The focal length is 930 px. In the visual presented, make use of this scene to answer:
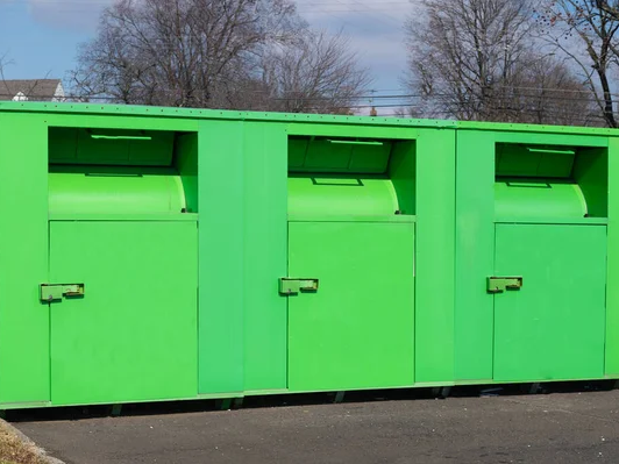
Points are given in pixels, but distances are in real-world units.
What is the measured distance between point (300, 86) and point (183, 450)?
32.2 meters

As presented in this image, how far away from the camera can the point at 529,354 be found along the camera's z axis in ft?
24.8

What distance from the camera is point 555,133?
7636 millimetres

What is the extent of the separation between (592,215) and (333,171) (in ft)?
7.63

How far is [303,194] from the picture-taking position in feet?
23.5

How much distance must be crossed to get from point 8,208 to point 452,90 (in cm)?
2995

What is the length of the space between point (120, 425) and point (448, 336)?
2593 millimetres

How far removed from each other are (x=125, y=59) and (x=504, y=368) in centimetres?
2817

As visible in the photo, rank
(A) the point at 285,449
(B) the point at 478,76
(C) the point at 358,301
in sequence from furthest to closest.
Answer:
(B) the point at 478,76
(C) the point at 358,301
(A) the point at 285,449

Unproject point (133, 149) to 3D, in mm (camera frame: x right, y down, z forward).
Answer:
(-1279, -599, 6752)

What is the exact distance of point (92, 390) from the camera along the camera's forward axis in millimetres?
6320

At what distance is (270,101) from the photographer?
3377 cm

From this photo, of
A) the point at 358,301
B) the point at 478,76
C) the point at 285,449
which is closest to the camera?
the point at 285,449

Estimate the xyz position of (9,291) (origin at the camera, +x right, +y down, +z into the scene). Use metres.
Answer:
(-1.96, 0.39, 6.07)

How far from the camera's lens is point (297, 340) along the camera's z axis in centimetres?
687

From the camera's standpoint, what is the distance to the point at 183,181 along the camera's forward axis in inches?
270

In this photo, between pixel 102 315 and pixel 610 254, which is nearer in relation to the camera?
pixel 102 315

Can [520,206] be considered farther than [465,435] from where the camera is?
Yes

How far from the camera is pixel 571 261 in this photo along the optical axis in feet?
25.1

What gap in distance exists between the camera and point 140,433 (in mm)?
6156

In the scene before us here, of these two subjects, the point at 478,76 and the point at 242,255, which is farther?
the point at 478,76

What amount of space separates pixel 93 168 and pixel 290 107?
92.4 ft

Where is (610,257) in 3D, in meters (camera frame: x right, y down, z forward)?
(2.50, 0.21, 7.79)
